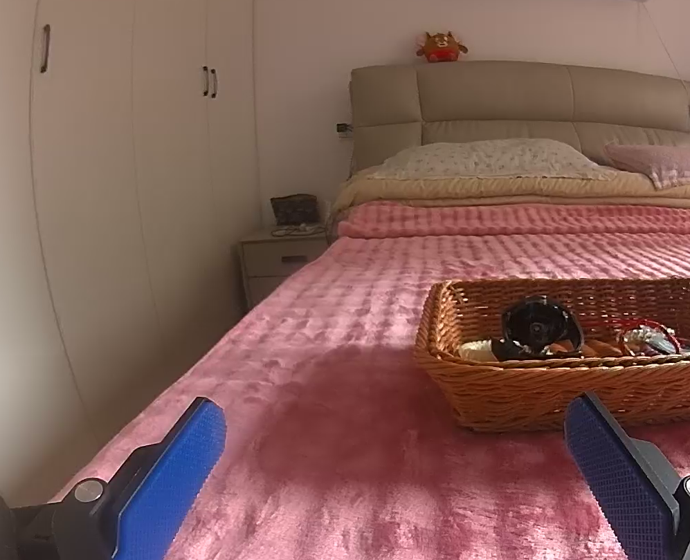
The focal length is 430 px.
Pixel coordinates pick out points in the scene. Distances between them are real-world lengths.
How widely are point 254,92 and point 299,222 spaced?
2.313ft

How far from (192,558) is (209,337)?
1.480 metres

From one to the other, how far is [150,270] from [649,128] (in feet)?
6.756

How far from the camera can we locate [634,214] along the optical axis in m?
0.975

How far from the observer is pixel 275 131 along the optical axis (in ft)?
6.523

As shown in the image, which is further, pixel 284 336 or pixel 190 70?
pixel 190 70

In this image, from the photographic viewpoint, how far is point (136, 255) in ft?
3.886

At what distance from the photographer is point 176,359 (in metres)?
1.365

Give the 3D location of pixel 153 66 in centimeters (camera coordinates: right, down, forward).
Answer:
(-65.3, -69.7, 118.5)

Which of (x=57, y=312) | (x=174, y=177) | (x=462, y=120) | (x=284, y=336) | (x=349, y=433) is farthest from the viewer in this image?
(x=462, y=120)

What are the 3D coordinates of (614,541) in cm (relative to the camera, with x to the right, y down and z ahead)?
(12.5, 12.8, 14.6)

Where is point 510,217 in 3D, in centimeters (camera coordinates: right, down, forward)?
(41.7, -16.1, 101.8)

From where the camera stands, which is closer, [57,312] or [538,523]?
[538,523]

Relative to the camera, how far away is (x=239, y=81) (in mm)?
1795

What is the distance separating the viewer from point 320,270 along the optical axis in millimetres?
720

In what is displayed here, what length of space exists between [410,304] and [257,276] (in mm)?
1373

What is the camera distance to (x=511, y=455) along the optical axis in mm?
228

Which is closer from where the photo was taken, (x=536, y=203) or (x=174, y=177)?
(x=536, y=203)

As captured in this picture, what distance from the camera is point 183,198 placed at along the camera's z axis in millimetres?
1431

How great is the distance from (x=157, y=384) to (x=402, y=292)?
40.41 inches

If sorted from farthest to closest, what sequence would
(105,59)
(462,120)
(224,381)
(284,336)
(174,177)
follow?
(462,120)
(174,177)
(105,59)
(284,336)
(224,381)

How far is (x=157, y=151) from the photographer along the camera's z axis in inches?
49.72

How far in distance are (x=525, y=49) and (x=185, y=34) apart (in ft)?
4.799
